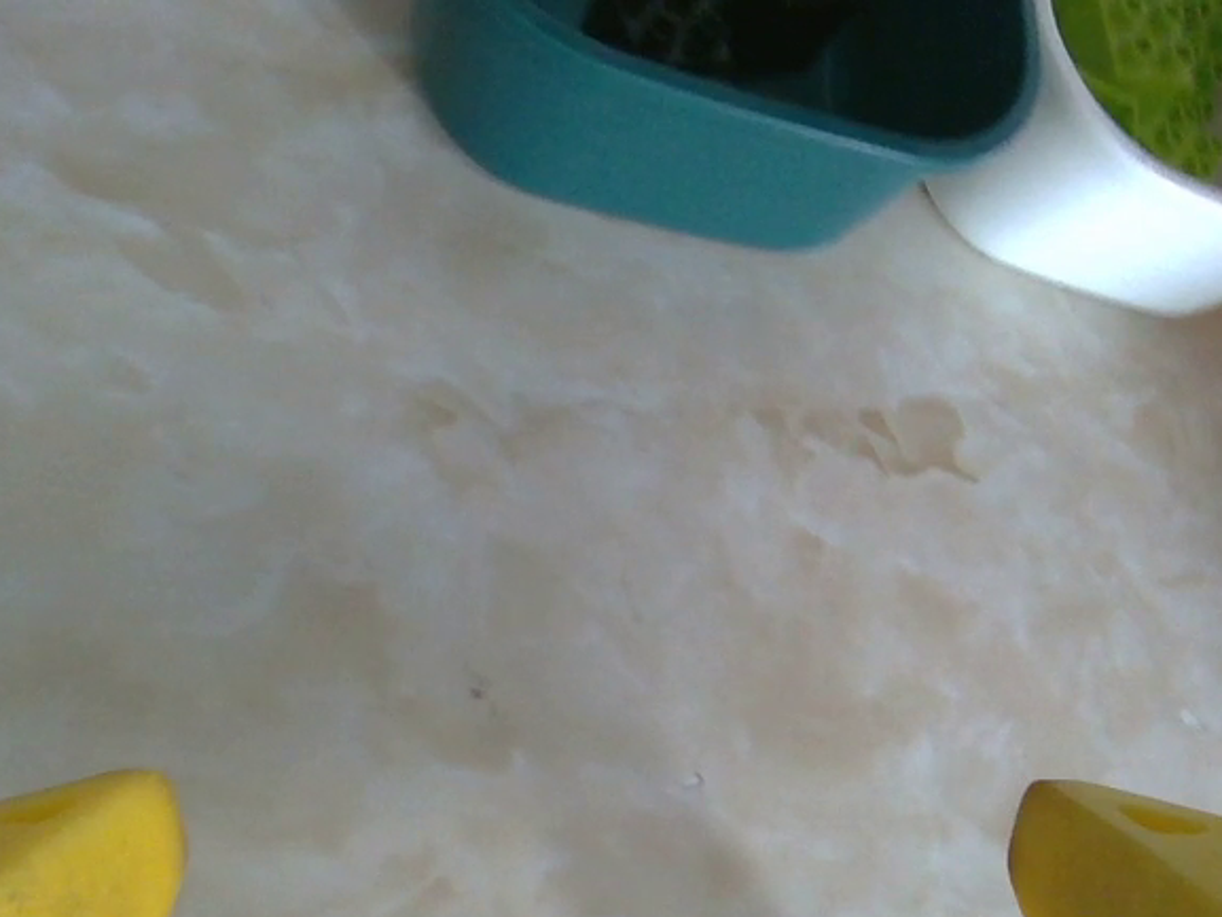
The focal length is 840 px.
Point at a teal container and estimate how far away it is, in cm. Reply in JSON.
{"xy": [926, 83], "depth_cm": 24.1}
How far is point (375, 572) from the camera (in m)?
0.190
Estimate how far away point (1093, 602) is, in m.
0.263
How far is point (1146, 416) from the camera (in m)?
0.294
